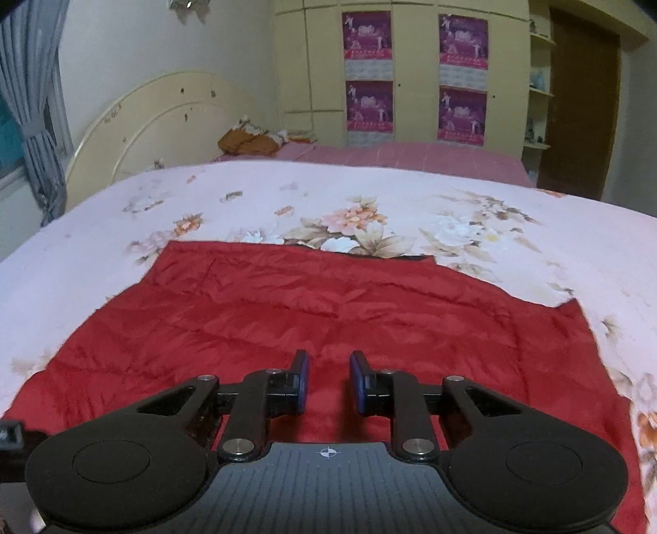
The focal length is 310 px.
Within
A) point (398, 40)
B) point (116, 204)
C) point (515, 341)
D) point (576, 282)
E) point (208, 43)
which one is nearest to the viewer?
point (515, 341)

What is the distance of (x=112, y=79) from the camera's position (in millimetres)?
866

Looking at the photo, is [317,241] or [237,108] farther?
[237,108]

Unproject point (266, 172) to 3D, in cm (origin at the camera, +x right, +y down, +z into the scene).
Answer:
(-13.4, -24.1, 61.1)

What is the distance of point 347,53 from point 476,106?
1026 millimetres

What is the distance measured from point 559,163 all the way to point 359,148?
1.960 m

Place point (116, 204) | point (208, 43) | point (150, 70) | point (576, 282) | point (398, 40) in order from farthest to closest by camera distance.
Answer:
point (398, 40), point (208, 43), point (150, 70), point (116, 204), point (576, 282)

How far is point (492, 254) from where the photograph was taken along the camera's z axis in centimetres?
33.8

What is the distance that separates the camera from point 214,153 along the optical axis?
5.214 ft

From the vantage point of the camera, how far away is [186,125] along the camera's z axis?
132.9 cm

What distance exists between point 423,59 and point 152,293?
2.324 meters

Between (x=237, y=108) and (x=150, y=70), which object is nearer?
(x=150, y=70)

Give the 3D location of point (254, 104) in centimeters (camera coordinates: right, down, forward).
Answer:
(-52.2, -127.5, 183.4)

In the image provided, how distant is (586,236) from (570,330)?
0.308 metres

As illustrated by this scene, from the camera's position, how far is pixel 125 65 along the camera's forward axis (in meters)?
0.893

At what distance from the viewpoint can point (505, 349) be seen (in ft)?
0.635

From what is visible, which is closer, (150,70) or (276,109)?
(150,70)

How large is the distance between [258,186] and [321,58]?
6.670 feet

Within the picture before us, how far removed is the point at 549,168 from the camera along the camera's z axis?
2113mm

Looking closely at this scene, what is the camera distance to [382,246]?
0.357m

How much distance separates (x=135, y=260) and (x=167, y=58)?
4.800ft

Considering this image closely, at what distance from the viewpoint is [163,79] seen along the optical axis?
108.1 centimetres

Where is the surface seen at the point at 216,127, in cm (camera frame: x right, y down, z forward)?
(-66.4, -93.3, 155.0)
